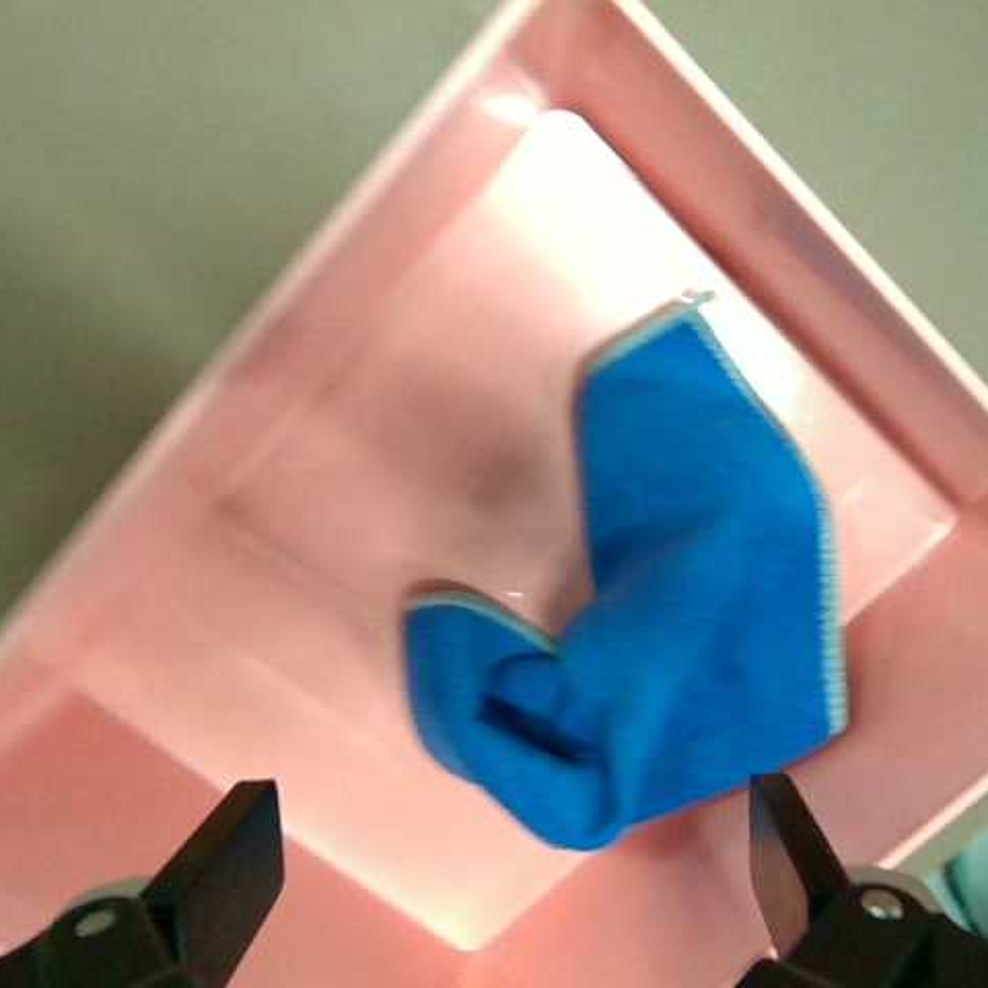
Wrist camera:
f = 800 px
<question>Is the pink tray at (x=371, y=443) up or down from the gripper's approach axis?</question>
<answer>Move the gripper up.</answer>
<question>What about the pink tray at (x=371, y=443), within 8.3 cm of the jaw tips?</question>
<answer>no</answer>
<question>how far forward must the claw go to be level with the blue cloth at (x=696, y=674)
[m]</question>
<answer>Roughly 0.113 m ahead of the tips.</answer>
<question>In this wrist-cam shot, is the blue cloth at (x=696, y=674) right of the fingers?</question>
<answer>yes</answer>
